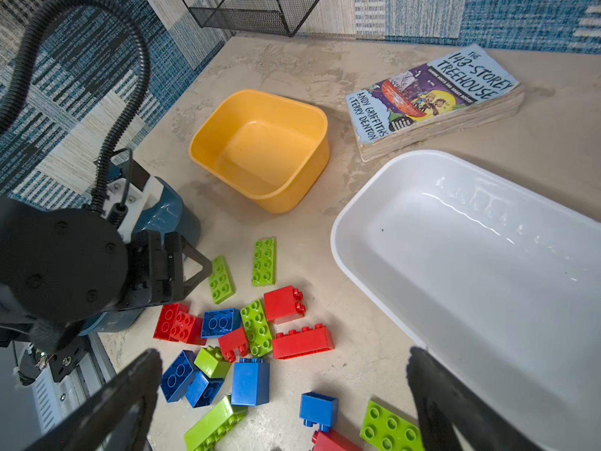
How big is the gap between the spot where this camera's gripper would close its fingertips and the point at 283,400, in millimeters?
243

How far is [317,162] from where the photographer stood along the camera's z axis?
1.251ft

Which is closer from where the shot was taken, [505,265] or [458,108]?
[505,265]

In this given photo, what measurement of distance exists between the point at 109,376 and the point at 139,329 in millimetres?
75

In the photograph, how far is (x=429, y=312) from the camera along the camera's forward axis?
0.287m

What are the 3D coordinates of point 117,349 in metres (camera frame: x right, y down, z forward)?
(-0.299, 0.188, 0.393)

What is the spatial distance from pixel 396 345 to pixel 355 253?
4.03 inches

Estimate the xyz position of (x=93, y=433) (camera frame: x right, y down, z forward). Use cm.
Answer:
(-5.2, 4.9, 6.1)

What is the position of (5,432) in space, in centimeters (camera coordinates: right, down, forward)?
(-49.0, 32.0, 39.0)

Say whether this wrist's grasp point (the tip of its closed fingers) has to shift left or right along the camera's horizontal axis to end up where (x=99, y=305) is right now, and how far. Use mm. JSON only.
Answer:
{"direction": "left", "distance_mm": 126}

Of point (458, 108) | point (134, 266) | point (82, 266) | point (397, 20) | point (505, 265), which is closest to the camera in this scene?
point (82, 266)

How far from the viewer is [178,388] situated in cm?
31.7

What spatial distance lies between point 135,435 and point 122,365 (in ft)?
1.314

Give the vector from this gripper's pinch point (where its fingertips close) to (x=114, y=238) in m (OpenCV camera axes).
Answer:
(-0.119, -0.042, 0.067)

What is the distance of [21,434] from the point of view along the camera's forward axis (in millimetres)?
379

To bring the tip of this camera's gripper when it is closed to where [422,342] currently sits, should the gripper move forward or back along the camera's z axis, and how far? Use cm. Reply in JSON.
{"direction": "forward", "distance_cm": 12.8}

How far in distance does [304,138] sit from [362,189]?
0.200 metres

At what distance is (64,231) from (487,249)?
37.6cm

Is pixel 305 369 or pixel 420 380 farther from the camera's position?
pixel 305 369

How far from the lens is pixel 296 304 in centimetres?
31.1

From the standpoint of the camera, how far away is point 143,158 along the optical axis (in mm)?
615

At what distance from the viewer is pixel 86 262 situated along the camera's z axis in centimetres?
14.7

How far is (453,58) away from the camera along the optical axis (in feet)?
1.294

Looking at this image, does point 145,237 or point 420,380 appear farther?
point 145,237

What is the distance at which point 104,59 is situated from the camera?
586 millimetres

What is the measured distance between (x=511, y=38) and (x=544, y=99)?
0.140 m

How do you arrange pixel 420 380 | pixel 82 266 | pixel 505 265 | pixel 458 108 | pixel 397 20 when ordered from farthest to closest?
pixel 397 20 > pixel 458 108 > pixel 505 265 > pixel 82 266 > pixel 420 380
